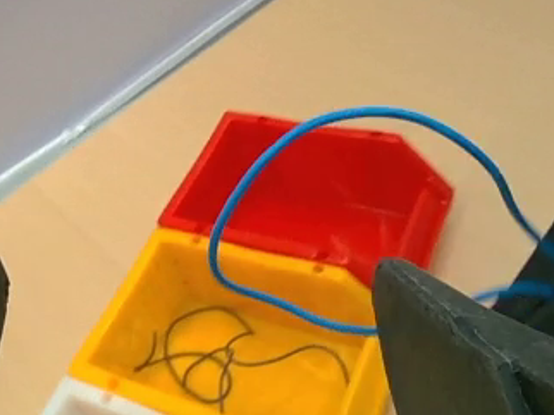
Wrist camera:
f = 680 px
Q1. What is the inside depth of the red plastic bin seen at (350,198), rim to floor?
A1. ~0.077 metres

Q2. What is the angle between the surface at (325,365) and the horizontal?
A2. ~4 degrees

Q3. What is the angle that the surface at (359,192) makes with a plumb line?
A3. ~4 degrees

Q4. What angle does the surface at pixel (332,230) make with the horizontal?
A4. ~1 degree

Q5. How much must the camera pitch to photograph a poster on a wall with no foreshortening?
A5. ~49 degrees

